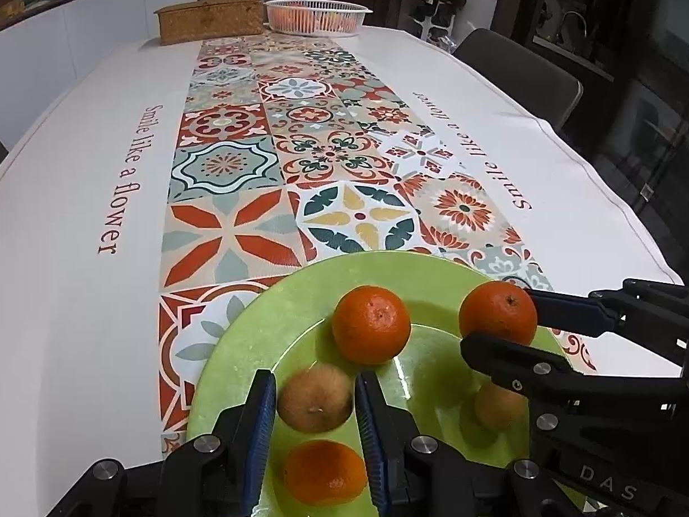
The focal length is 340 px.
Query: Quick one: depth of the wicker box?
Result: 23.4 inches
Query: Quick one: depth of the tan fruit at 497,405?
Result: 5.9 inches
Query: Quick one: depth of the brown round fruit at 314,400?
Result: 4.3 inches
Query: Quick one: depth of the small orange fruit at 325,474?
Result: 5.0 inches
Query: Quick one: depth of the white basket?
Result: 24.6 inches
Query: Quick one: depth of the green plate?
Result: 6.9 inches
Query: How far would I have to move to get from the brown round fruit at 314,400 to the small orange fruit at 325,474 in a straight line?
Result: 1.7 inches
Query: In this picture, how far from the camera is the tangerine?
Result: 6.4 inches
